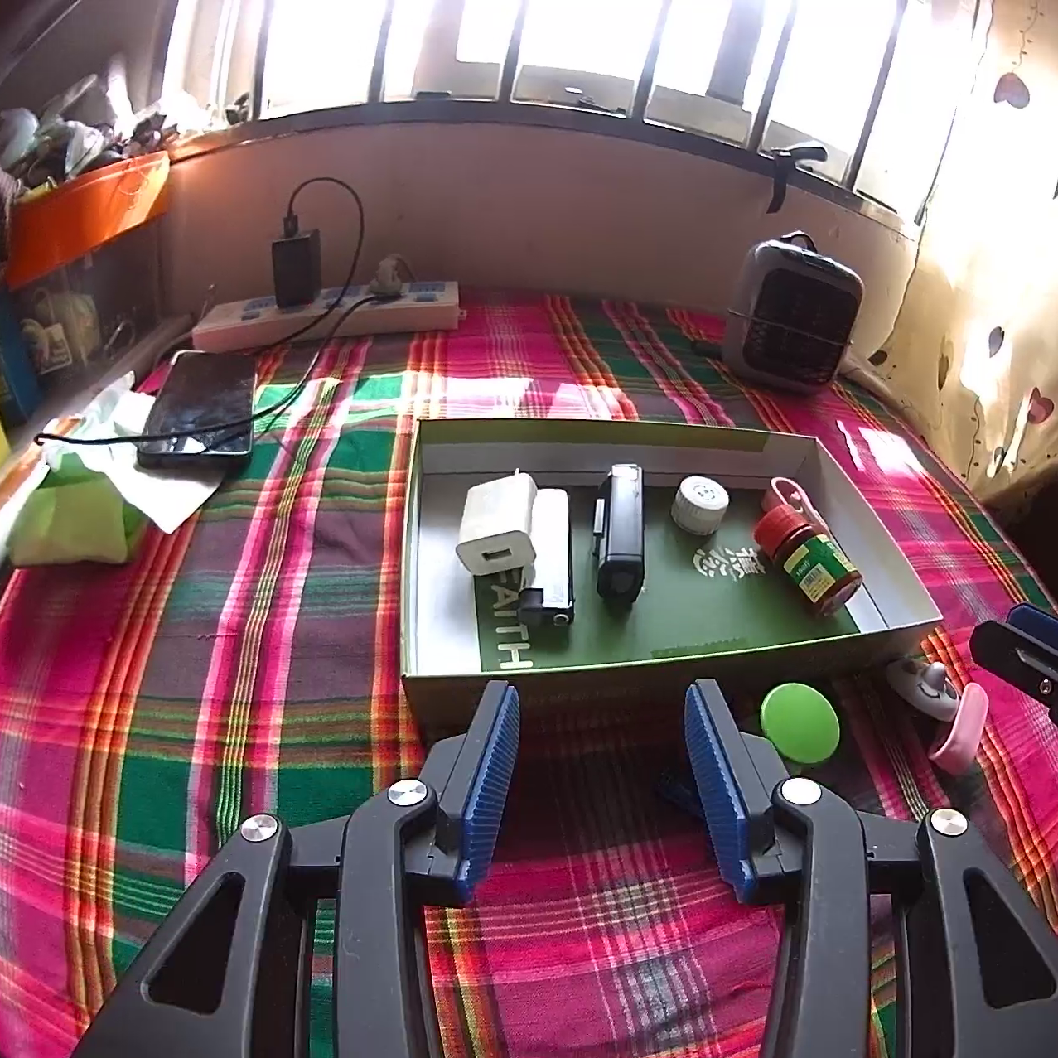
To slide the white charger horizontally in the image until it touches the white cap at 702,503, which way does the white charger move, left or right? Right
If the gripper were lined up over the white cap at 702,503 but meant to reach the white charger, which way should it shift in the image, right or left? Left
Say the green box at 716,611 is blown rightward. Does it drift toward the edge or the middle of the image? The edge
